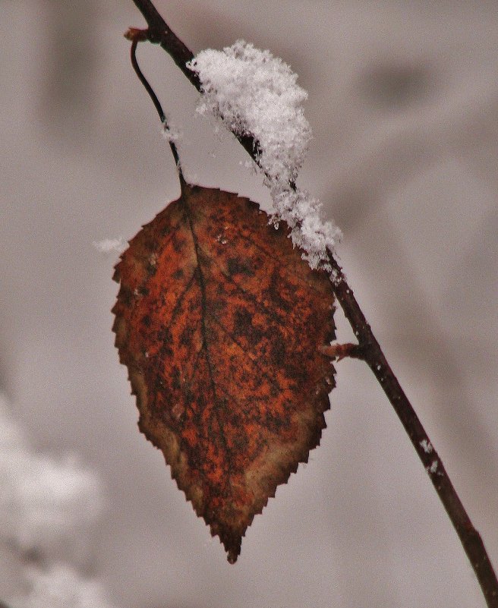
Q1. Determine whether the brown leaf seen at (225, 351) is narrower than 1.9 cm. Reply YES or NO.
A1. NO

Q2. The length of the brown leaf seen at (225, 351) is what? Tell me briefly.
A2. Approximately 5.5 cm.

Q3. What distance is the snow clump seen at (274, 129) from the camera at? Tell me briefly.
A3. 10.6 cm, roughly.

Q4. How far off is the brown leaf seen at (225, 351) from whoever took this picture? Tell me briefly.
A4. Its depth is about 10.9 cm.

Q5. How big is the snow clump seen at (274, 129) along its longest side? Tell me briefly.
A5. 3.5 cm end to end.

